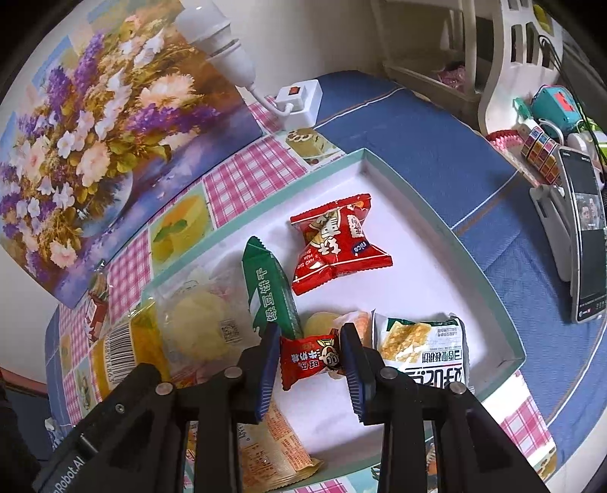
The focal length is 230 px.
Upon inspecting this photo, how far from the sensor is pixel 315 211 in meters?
0.206

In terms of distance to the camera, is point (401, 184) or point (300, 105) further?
point (300, 105)

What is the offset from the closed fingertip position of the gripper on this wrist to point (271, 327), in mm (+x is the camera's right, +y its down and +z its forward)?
(-20, -5, -14)

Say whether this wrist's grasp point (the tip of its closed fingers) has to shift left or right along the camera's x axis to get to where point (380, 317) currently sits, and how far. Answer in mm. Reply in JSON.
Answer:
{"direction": "right", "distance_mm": 48}

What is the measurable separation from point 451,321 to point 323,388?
0.105 m

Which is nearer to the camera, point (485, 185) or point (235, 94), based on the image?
point (485, 185)

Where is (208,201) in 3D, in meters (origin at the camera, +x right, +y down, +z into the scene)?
(-0.134, -0.088, 0.285)

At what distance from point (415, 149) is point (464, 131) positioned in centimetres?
9.4

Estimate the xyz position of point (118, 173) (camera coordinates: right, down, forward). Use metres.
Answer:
(-0.292, -0.143, 0.248)

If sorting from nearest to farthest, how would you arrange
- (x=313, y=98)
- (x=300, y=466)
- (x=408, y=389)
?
(x=408, y=389) < (x=300, y=466) < (x=313, y=98)

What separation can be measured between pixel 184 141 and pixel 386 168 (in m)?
0.280

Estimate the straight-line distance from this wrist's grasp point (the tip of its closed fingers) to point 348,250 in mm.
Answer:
62

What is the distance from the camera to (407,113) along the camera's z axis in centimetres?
25.2

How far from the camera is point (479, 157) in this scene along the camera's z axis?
0.197 meters

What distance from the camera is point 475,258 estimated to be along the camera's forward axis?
0.537ft

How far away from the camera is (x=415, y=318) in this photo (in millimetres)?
161

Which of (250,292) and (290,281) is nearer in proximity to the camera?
(250,292)

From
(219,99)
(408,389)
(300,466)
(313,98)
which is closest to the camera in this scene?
(408,389)

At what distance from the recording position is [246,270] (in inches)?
6.61

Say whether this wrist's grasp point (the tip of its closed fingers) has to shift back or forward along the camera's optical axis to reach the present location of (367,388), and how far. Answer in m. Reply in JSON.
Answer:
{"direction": "back", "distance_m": 0.058}

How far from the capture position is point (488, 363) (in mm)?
129

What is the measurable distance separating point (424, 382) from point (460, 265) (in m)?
0.092

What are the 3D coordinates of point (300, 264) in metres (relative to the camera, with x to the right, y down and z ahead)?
(-0.005, -0.002, 0.166)

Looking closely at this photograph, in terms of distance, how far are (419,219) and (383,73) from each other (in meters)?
0.419

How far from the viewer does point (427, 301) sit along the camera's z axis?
0.163 metres

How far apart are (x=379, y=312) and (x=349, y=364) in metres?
0.088

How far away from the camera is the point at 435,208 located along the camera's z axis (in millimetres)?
191
